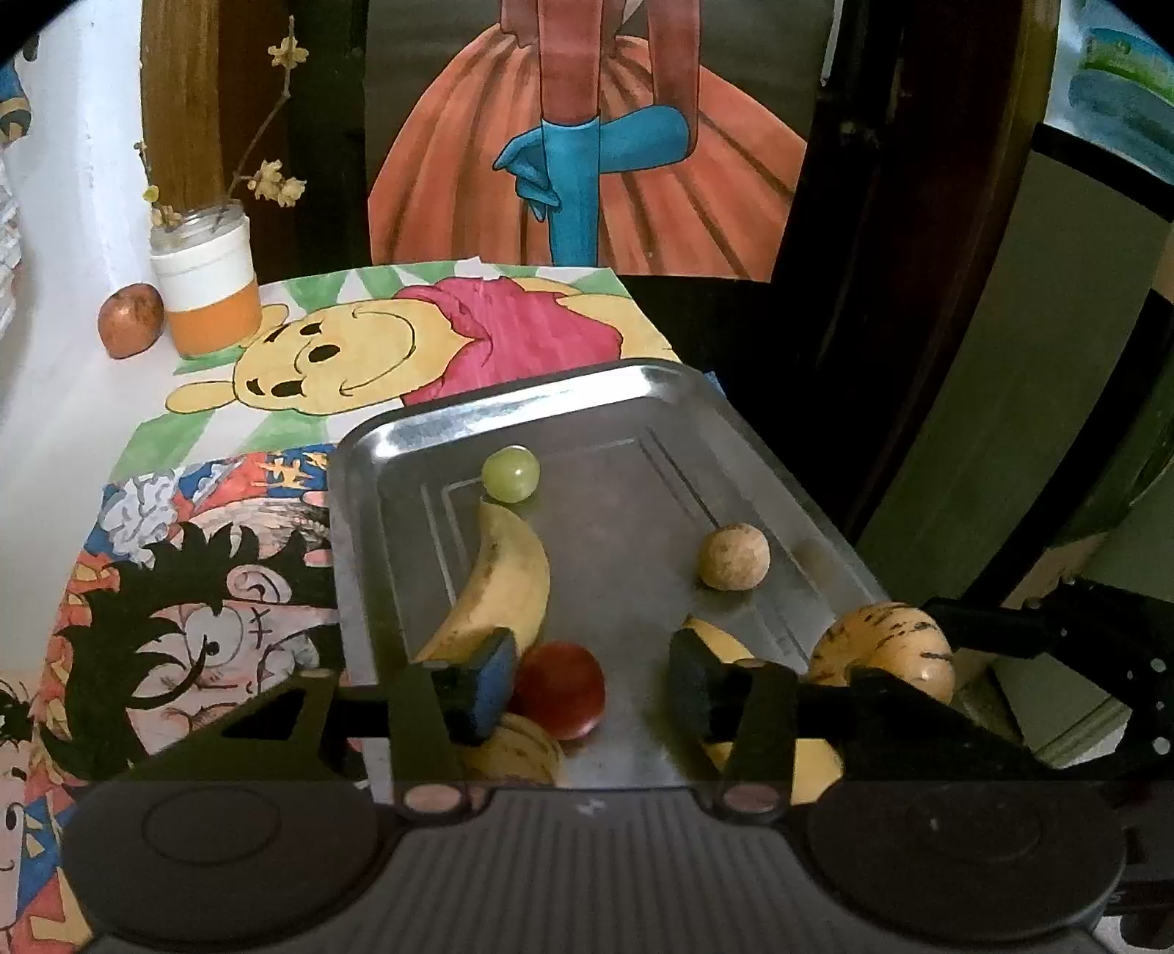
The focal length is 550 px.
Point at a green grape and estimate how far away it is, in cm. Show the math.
Pixel: (511, 473)
Endpoints: (485, 492), (536, 459)
Size in the image = √((536 − 485)² + (492 − 459)²) = 61 px
Actual size ≈ 2.7 cm
Depth = focal length × actual size ÷ size in the image = 550 × 2.7 ÷ 61 = 24.3 cm
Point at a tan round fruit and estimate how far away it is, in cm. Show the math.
Pixel: (734, 555)
Endpoints: (698, 557), (770, 557)
Size in the image = 770 − 698 = 72 px
Actual size ≈ 2.9 cm
Depth = focal length × actual size ÷ size in the image = 550 × 2.9 ÷ 72 = 22.2 cm
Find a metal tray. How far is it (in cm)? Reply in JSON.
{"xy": [660, 396], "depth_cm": 30.0}
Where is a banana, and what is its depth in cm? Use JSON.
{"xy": [499, 579], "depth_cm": 18.2}
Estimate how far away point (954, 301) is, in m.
0.57
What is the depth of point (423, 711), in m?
0.09
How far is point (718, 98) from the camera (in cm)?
55.4
